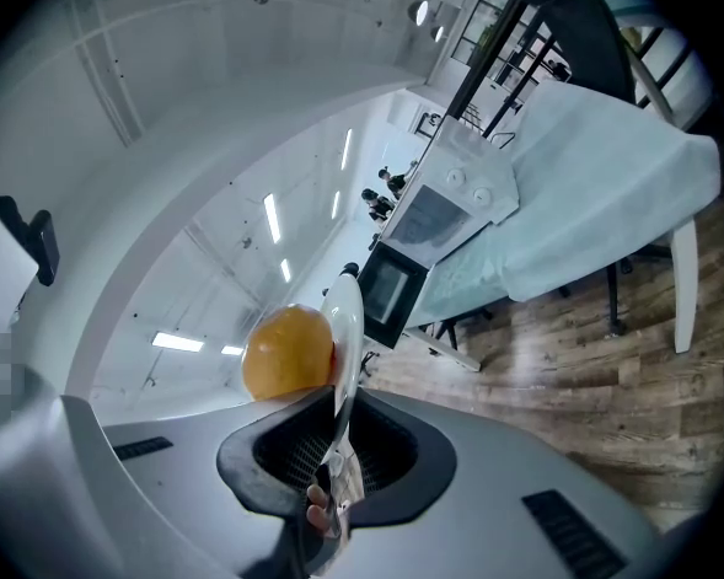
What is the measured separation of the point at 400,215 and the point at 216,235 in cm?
346.8

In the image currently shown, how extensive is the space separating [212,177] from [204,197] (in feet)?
0.46

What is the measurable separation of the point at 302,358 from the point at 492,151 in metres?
0.50

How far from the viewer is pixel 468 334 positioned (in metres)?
1.34

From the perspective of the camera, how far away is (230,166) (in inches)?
38.68

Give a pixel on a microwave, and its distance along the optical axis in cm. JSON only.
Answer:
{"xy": [389, 295], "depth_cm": 68.6}

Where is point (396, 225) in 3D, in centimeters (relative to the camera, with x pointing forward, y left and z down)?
(62.7, -12.1, -22.3)

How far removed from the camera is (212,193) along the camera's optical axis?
0.95 meters

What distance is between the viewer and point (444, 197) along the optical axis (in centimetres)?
45.1

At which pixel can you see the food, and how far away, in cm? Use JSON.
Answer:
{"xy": [285, 352], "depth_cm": 10.3}

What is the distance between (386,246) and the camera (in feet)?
2.36

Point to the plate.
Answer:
(347, 330)

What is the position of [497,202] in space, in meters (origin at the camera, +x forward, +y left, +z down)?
(0.360, -0.314, -0.201)

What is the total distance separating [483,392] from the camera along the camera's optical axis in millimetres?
927

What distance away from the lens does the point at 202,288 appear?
2.76 meters

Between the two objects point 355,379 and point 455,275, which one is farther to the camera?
point 455,275

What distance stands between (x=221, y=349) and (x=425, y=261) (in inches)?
209.71

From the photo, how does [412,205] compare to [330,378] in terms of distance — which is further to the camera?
[412,205]

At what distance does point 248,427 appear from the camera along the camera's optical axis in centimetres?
5.4

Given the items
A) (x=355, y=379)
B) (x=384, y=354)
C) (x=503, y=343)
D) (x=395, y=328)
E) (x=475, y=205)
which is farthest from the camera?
(x=384, y=354)
